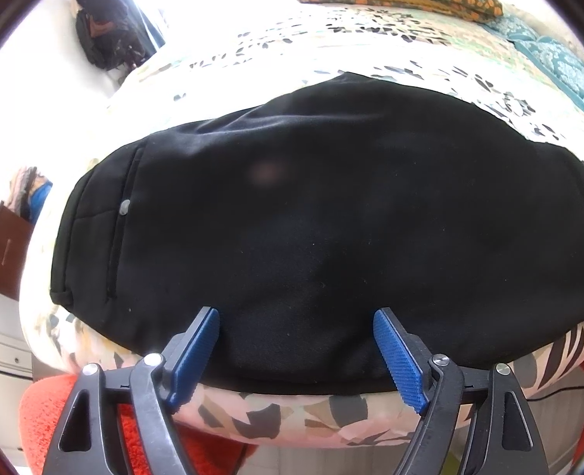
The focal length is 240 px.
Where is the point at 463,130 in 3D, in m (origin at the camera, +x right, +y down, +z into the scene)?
(0.145, -0.093, 0.151)

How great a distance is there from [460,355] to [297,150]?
0.526 ft

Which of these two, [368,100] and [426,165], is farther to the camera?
[368,100]

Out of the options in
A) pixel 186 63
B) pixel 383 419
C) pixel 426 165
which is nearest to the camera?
pixel 383 419

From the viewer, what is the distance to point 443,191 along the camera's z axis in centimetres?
13.4

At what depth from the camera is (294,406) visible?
10.1 centimetres

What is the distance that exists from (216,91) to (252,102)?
9.8 cm

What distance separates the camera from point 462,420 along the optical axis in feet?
0.279

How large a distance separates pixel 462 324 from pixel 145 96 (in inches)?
24.28

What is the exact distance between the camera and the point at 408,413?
93 mm

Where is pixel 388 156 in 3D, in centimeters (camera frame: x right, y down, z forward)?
(6.6, -5.6, 15.0)

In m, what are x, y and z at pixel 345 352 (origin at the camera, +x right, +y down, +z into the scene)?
(0.026, 0.056, 0.105)

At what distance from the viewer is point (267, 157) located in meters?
0.153

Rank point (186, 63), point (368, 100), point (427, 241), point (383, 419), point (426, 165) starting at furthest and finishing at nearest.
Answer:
point (186, 63) → point (368, 100) → point (426, 165) → point (427, 241) → point (383, 419)

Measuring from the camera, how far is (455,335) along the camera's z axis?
0.099 m

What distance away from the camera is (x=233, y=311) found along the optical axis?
117 mm

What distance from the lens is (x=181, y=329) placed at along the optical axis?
115 mm

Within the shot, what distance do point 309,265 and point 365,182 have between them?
65 millimetres

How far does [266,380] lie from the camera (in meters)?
0.105

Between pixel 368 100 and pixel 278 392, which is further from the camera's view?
pixel 368 100

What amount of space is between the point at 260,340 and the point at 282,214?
7.0cm

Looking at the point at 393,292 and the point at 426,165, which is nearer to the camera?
the point at 393,292
